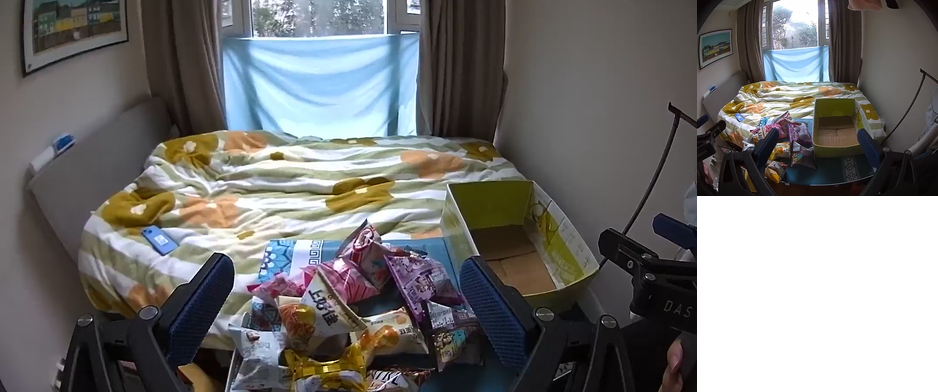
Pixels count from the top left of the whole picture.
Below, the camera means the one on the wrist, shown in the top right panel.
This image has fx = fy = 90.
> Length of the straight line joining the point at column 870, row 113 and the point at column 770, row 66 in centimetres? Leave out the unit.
177.0
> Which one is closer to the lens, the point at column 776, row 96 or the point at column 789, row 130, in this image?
point at column 789, row 130
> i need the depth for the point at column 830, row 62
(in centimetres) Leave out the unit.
137.0
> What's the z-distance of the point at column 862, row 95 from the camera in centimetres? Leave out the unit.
110.7
